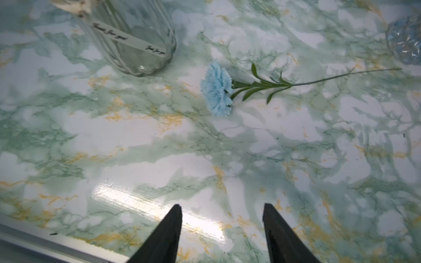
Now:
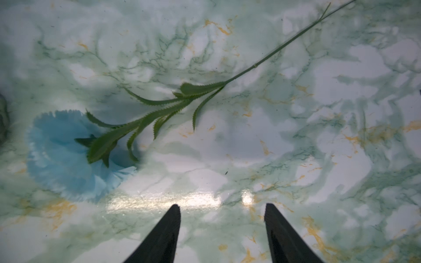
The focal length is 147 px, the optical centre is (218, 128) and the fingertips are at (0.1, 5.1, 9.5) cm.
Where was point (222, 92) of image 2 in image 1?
[286, 90]
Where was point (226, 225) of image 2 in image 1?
[269, 174]
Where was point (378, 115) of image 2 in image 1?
[377, 139]
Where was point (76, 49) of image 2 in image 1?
[218, 42]
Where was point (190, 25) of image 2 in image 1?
[279, 52]
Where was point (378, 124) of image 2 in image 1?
[376, 145]
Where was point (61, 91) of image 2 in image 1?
[201, 57]
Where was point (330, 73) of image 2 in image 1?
[350, 104]
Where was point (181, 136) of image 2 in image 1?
[257, 106]
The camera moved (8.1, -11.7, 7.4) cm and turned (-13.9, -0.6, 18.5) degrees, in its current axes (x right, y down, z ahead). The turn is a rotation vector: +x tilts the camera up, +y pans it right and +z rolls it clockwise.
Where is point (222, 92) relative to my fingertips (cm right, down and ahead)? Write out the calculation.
Match in image 1: (286, 90)
Lens distortion: small
Corrected for the turn = (286, 90) rotated by (13.9, 0.6, -18.5) degrees = (272, 25)
Shift in y = 25 - 92 = -67 px
Pixels from centre = 25 - 128 = -103 px
Depth = (focal length * move down - pixels from centre * move ahead) / shift = (147 * (-11.7) - (-103) * 7.4) / (-67) = (-1719.9 - (-762.2)) / (-67) = -957.7 / (-67) = 14.3 cm
Right of the camera ≈ 0.4 cm
Down from the camera ≈ -3.2 cm
From the fingertips = (right, down, depth) - fingertips = (0.4, -3.2, 14.3) - (0.1, 5.1, 9.5) = (0.3, -8.3, 4.8) cm
Would closing now pinch that exact spot? no
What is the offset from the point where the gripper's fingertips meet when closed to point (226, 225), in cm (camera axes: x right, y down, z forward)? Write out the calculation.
Match in image 1: (269, 174)
Lens distortion: small
Corrected for the turn = (269, 174) rotated by (13.9, 0.6, -18.5) degrees = (275, 120)
Shift in y = 120 - 225 = -105 px
Pixels from centre = 120 - 128 = -8 px
Depth = (focal length * move down - pixels from centre * move ahead) / shift = (147 * (-11.7) - (-8) * 7.4) / (-105) = (-1719.9 - (-59.2)) / (-105) = -1660.7 / (-105) = 15.8 cm
Right of the camera ≈ 0.9 cm
Down from the camera ≈ 9.7 cm
From the fingertips = (right, down, depth) - fingertips = (0.9, 9.7, 15.8) - (0.1, 5.1, 9.5) = (0.8, 4.6, 6.3) cm
Would closing now pinch that exact spot? no
